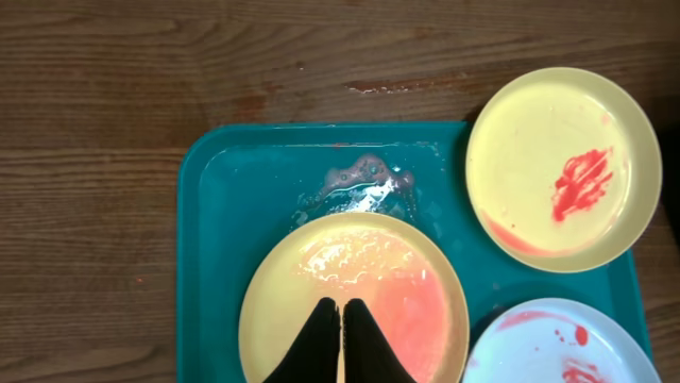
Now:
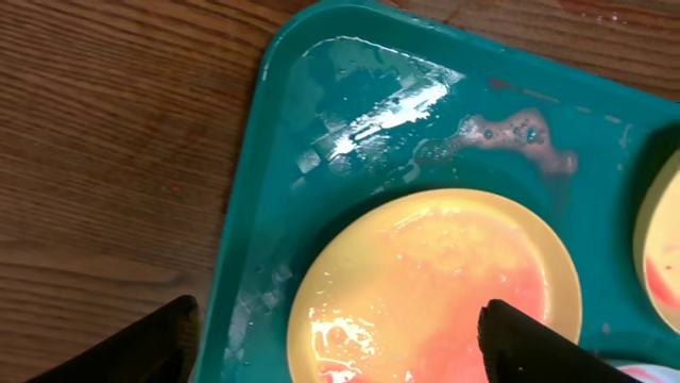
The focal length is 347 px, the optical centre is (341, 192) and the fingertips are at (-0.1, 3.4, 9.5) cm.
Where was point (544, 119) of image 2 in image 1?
[377, 157]
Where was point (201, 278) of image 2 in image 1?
[171, 344]
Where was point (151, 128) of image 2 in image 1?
[116, 243]
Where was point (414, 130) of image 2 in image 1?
[293, 189]
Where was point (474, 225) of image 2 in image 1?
[358, 237]
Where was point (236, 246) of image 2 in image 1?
[189, 307]
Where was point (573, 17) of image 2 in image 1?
[370, 95]
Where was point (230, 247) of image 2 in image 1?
[185, 308]
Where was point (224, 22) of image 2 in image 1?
[152, 164]
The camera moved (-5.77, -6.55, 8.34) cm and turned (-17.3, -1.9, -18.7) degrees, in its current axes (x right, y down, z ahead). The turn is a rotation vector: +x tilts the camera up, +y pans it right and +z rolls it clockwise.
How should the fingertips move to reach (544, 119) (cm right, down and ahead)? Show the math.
Match in image 1: (377, 157)
Lens distortion: small
Corrected for the turn = (377, 157) rotated by (17.3, 1.9, 18.7) degrees = (420, 63)
Shift in x = 420 - 544 = -124 px
Pixels from centre = 420 - 341 = 79 px
Depth = (focal length * move right - pixels from centre * move ahead) / shift = (347 * (-5.77) - 79 * 8.34) / (-124) = (-2002.19 - 658.86) / (-124) = -2661.05 / (-124) = 21.5 cm
Right of the camera ≈ 12.8 cm
Down from the camera ≈ -4.6 cm
Offset = (right, down, depth) - fingertips = (12.8, -4.6, 21.5) - (-0.1, 3.4, 9.5) = (12.9, -8.0, 12.0) cm
If I closed now, would that point be between the fingertips? no
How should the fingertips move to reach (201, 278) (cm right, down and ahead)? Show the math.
Match in image 1: (171, 344)
Lens distortion: small
Corrected for the turn = (171, 344) rotated by (17.3, 1.9, 18.7) degrees = (174, 176)
Shift in y = 176 - 278 = -102 px
Pixels from centre = 176 - 192 = -16 px
Depth = (focal length * move down - pixels from centre * move ahead) / shift = (347 * (-6.55) - (-16) * 8.34) / (-102) = (-2272.85 - (-133.44)) / (-102) = -2139.41 / (-102) = 21.0 cm
Right of the camera = (x - centre x) * depth / focal length = (201 - 341) * 21.0 / 347 = -8.5 cm
Down from the camera = (y - centre y) * depth / focal length = (278 - 192) * 21.0 / 347 = 5.2 cm
Offset = (right, down, depth) - fingertips = (-8.5, 5.2, 21.0) - (-0.1, 3.4, 9.5) = (-8.4, 1.8, 11.5) cm
If I closed now, would that point be between the fingertips? no
